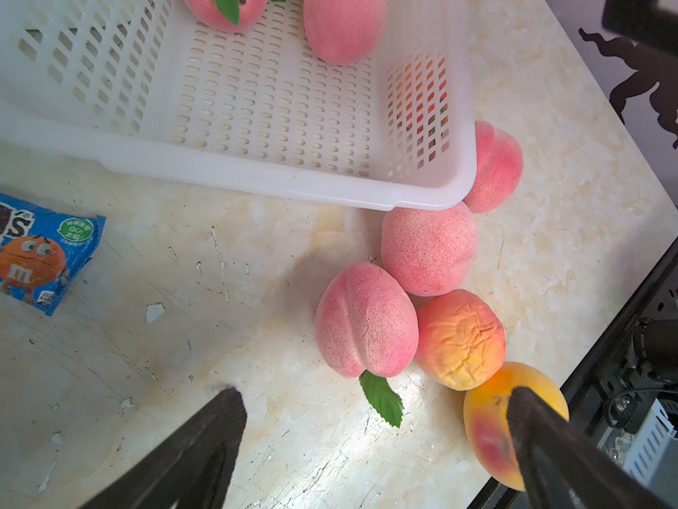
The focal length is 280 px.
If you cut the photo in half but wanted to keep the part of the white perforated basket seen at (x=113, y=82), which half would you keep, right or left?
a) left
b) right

a) left

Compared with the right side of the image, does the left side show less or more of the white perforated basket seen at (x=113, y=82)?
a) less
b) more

b) more

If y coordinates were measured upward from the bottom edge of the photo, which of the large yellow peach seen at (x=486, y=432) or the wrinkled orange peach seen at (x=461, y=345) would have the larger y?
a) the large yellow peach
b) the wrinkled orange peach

b) the wrinkled orange peach

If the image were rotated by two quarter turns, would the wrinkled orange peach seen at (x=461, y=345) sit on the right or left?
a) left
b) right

a) left

